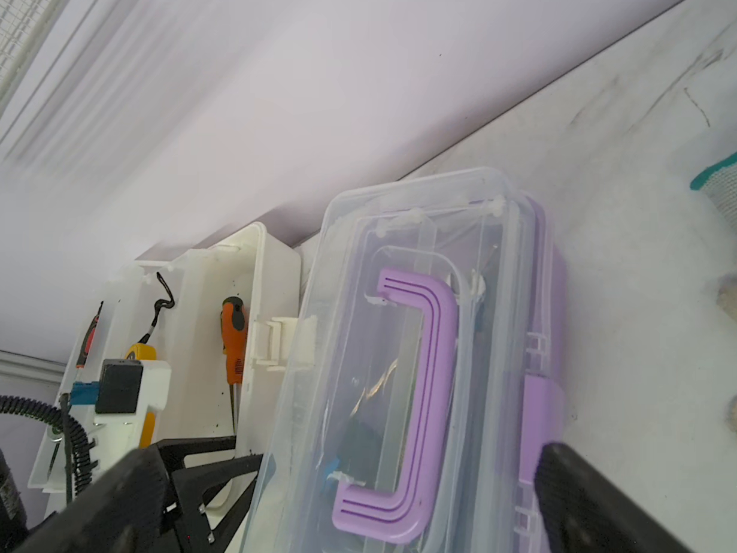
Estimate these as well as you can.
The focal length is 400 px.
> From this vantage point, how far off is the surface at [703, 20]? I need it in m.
0.320 metres
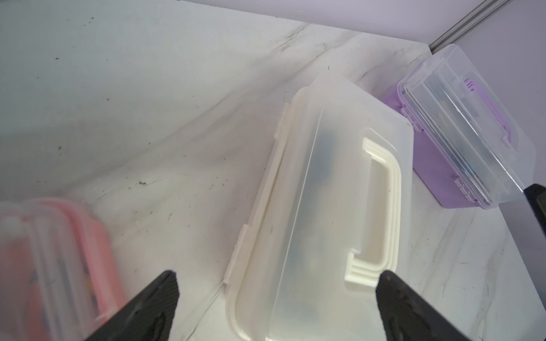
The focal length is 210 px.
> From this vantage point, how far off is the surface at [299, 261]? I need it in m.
0.168 metres
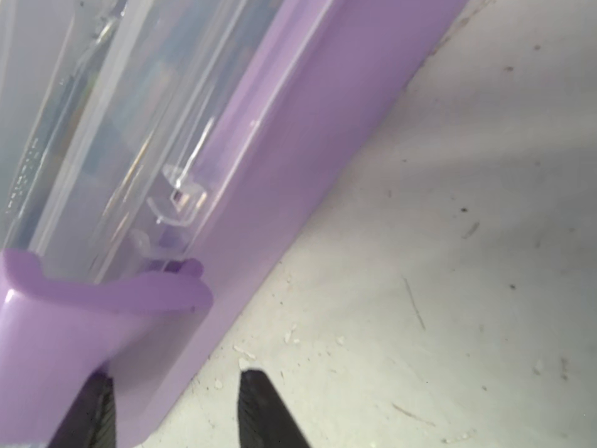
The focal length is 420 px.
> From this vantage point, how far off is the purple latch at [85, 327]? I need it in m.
0.080 metres
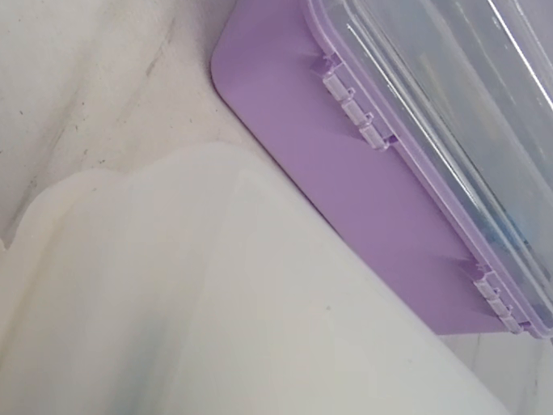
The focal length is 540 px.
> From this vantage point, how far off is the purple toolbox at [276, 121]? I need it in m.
0.319 metres
